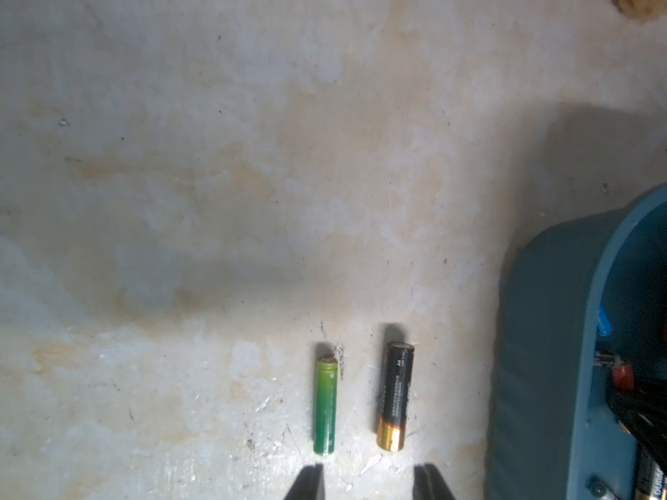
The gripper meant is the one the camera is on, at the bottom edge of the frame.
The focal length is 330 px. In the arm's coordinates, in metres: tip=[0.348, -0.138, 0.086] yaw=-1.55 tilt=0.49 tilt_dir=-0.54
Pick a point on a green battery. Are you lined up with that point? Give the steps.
Green battery: at (325, 410)
Where the gripper would land: (340, 400)
Offset right in the picture ≈ -0.007 m
Offset up in the picture ≈ -0.004 m
Picture right, in the arm's axes = (cos(yaw), sin(yaw)) = (cos(-1.55), sin(-1.55)) = (0.021, -1.000)
Picture up, in the arm's axes = (-sin(yaw), cos(yaw)) = (1.000, 0.021)
Move = offset right × picture right + offset up × picture up = -0.007 × (0.021, -1.000) + (-0.004) × (1.000, 0.021) = (-0.004, 0.007) m
Goal = tip + move = (0.348, -0.138) + (-0.004, 0.007) = (0.344, -0.131) m
Distance to move = √((-0.004)² + 0.007²) = 0.008 m
Lined up (within 0.02 m)? 0.008 < 0.02, so yes
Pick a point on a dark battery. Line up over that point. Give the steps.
Dark battery: at (400, 353)
Where the gripper would land: (340, 400)
Offset right in the picture ≈ 0.028 m
Offset up in the picture ≈ 0.020 m
Picture right, in the arm's axes = (cos(yaw), sin(yaw)) = (cos(-1.55), sin(-1.55)) = (0.021, -1.000)
Picture up, in the arm's axes = (-sin(yaw), cos(yaw)) = (1.000, 0.021)
Move = offset right × picture right + offset up × picture up = 0.028 × (0.021, -1.000) + 0.020 × (1.000, 0.021) = (0.021, -0.028) m
Goal = tip + move = (0.348, -0.138) + (0.021, -0.028) = (0.369, -0.166) m
Distance to move = √(0.021² + (-0.028)²) = 0.035 m
Lined up to begin with (within 0.02 m)? 0.035 ≥ 0.02, so no
